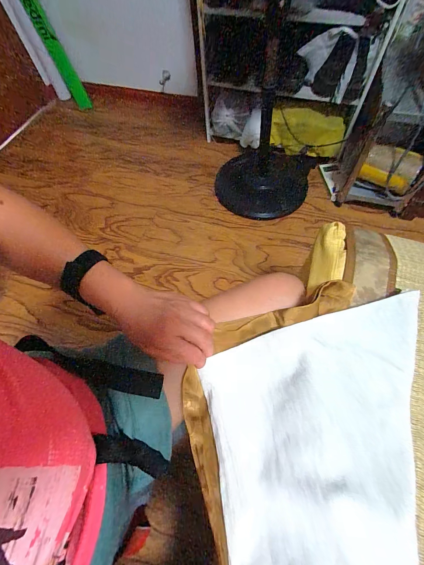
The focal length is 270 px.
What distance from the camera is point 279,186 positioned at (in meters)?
1.25

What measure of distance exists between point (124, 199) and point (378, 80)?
3.449 feet

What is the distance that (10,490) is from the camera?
17.2 cm

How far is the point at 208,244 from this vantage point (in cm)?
103.9

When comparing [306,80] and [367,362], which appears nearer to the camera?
[367,362]

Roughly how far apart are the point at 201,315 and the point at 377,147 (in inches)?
37.38

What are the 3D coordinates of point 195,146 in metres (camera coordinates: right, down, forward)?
(-0.083, -0.672, 1.316)

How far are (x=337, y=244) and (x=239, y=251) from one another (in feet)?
1.98

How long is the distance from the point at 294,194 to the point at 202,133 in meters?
0.56

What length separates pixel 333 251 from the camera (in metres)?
0.41

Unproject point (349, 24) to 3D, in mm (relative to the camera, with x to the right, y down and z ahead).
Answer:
(435, -817, 843)

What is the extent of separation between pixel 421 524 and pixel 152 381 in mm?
315

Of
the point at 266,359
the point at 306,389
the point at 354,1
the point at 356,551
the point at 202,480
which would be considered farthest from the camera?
the point at 354,1

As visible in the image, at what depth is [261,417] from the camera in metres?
0.31

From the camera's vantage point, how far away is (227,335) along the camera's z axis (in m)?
0.36

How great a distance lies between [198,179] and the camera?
120.6cm

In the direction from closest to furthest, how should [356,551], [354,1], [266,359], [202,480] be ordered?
[356,551] < [202,480] < [266,359] < [354,1]

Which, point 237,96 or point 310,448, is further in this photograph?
point 237,96

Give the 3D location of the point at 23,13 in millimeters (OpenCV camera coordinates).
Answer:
(-802, -1142, 1129)

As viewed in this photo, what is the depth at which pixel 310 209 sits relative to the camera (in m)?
1.11

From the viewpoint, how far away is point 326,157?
112.0 cm

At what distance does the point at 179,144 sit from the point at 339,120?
0.72 metres

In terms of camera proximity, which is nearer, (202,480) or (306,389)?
(202,480)
